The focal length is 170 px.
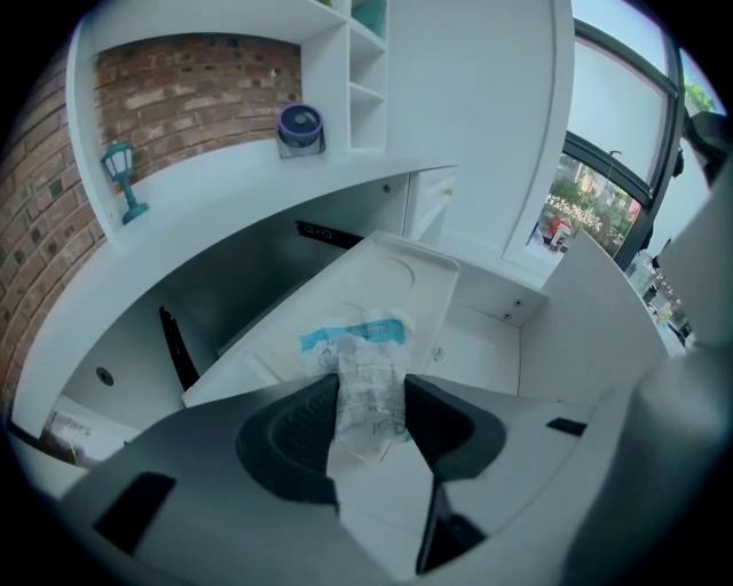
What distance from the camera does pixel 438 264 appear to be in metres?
0.243

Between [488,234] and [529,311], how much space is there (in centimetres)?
81.5

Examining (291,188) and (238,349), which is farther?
(238,349)

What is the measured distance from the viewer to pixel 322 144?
0.515 m

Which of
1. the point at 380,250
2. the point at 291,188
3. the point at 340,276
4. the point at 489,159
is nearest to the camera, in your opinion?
the point at 291,188

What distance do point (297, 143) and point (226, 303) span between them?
1.893ft

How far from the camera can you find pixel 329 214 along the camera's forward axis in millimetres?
357

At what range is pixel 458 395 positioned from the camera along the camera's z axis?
0.065 m

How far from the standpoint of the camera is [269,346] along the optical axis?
0.463 ft

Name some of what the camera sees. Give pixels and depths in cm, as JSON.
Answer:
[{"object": "open white drawer", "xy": [403, 272], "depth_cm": 22.6}]

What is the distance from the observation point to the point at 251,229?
471 mm

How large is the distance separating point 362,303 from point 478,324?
0.200m

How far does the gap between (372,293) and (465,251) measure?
0.980 metres

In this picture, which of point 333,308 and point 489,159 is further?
point 489,159

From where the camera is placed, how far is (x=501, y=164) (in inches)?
23.20

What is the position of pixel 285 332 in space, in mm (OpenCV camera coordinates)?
(-80, 40, 153)

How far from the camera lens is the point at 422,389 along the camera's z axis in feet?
0.249

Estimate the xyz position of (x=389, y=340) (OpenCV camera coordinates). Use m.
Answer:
(0.013, 0.031, 0.104)
